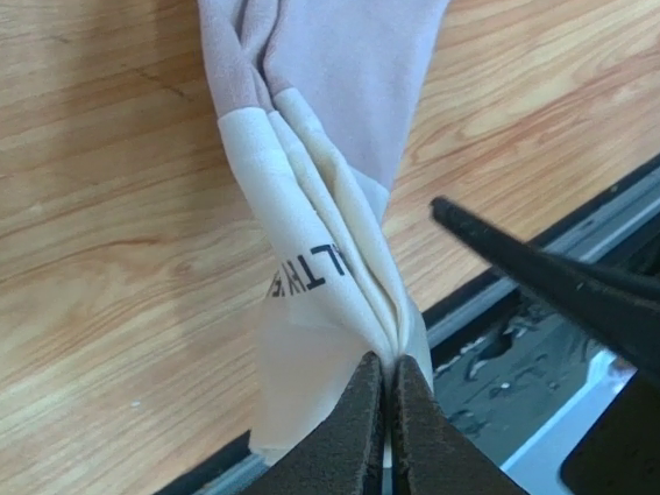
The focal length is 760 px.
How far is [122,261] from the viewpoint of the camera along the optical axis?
19.1cm

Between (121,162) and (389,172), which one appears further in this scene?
(389,172)

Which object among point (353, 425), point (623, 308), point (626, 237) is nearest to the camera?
point (353, 425)

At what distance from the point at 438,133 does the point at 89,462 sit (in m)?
0.15

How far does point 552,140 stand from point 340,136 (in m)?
0.15

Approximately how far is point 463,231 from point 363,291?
0.095ft

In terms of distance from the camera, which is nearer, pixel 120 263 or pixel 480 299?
pixel 120 263

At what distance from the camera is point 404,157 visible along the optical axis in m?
0.25

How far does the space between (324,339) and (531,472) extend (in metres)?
0.36

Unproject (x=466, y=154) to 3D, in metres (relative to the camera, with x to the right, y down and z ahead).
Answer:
(0.051, -0.035, 0.279)

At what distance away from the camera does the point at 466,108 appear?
0.878 feet

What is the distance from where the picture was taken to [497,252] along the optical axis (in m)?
0.16

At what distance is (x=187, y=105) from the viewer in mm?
185

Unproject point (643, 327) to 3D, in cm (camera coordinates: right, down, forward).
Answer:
(6.4, 1.6, 14.9)

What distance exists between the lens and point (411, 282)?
28.9cm

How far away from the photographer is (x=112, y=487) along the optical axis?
22.2cm

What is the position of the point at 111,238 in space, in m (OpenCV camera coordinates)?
(-0.052, -0.002, 0.186)

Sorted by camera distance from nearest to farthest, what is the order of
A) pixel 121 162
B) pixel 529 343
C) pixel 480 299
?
pixel 121 162 < pixel 480 299 < pixel 529 343

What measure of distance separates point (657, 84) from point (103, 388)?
0.31 meters

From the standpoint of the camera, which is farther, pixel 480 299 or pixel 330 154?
pixel 480 299

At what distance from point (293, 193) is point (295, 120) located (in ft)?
0.06

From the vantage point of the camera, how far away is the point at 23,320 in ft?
0.59

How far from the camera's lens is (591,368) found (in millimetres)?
471
